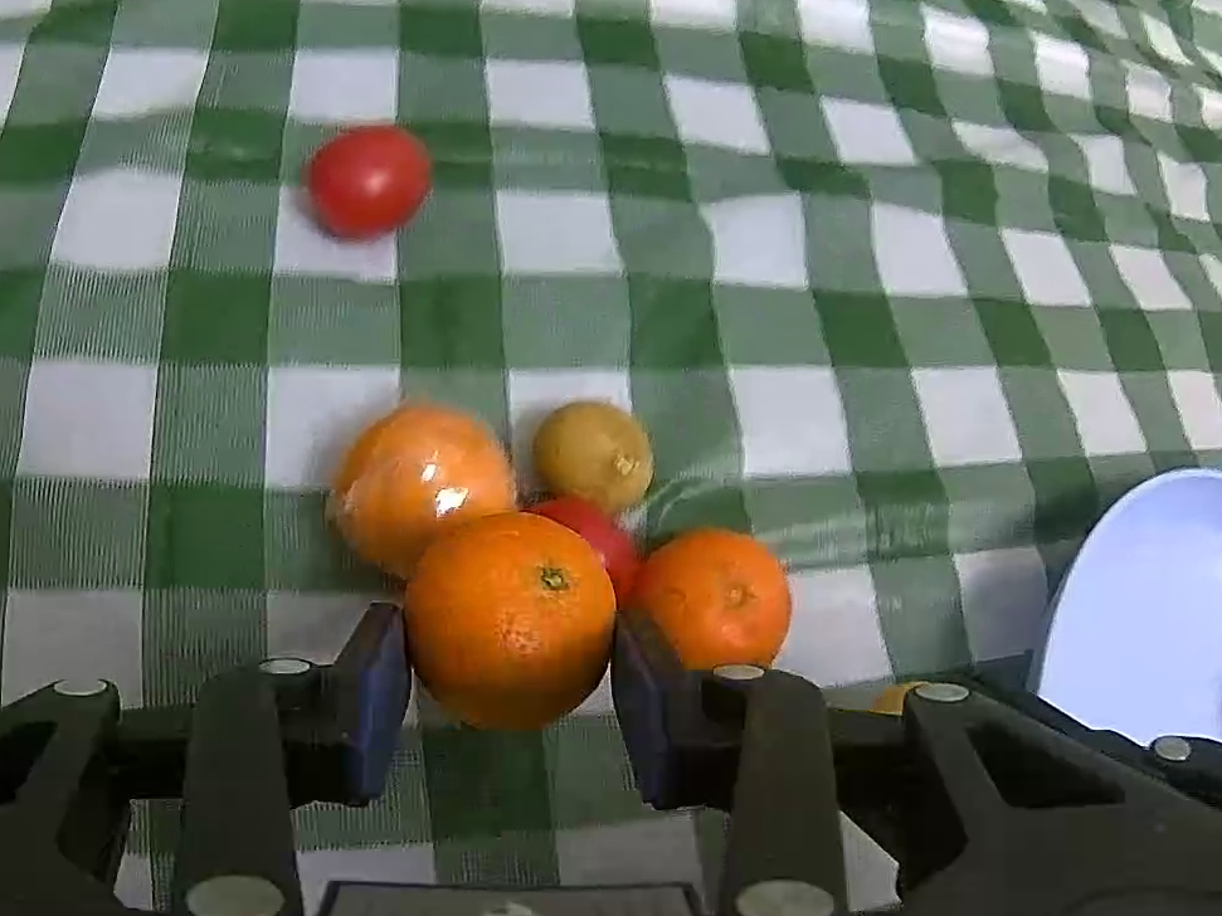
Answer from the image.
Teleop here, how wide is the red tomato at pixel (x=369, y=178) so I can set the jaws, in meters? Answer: ~0.030 meters
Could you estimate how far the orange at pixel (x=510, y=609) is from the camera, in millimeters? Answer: ~130 millimeters
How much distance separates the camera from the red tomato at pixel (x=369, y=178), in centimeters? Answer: ~19.9 centimeters
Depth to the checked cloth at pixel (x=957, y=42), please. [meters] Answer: ~0.285 meters
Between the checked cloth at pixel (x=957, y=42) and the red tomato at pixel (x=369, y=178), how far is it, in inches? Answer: ~9.2 inches
